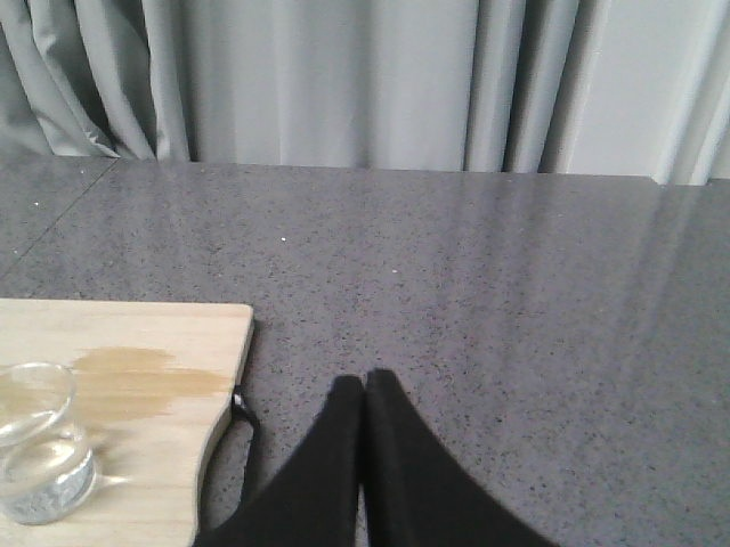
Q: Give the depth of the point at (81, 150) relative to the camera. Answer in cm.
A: 69.3
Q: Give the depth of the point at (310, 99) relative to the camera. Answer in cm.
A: 66.4
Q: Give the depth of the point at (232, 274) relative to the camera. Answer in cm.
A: 48.7
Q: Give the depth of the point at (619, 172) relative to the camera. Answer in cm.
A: 71.9
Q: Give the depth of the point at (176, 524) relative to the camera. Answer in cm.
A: 26.7
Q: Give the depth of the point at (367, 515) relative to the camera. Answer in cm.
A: 9.9
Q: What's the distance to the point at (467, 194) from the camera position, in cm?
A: 65.3
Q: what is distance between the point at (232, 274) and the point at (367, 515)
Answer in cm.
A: 40.8
